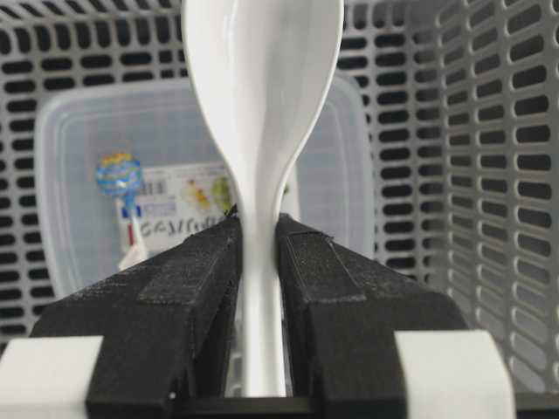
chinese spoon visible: Yes
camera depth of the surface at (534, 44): 33 centimetres
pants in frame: No
